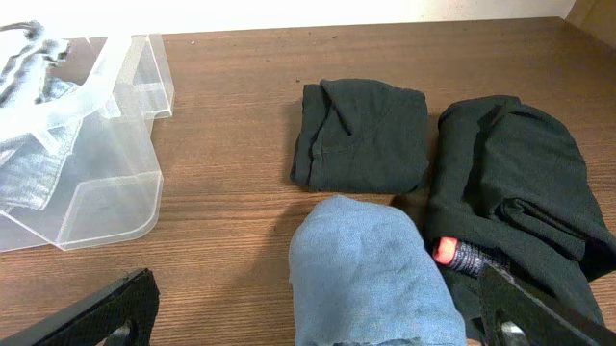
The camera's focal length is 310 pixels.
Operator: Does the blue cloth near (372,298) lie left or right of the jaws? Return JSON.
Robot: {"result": "right"}
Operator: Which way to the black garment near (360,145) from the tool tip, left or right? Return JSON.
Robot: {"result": "right"}
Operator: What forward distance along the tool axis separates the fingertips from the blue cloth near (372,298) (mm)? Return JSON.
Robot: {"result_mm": 42}
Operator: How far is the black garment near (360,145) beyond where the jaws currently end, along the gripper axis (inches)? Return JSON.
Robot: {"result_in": 7.5}
